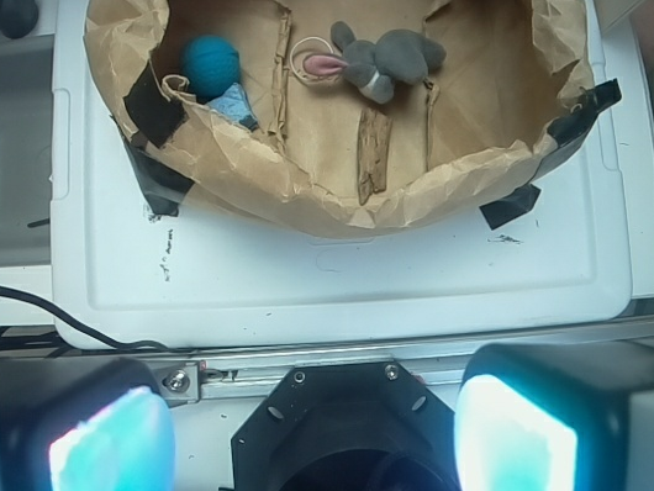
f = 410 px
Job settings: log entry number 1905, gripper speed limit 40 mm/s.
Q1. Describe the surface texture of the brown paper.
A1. The brown paper is creased and crumpled.

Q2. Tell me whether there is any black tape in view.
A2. Yes, there are pieces of black tape in view.

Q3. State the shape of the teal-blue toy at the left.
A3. It is round like a ball.

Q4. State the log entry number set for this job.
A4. Log entry 1905

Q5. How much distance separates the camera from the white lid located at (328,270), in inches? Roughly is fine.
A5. 11

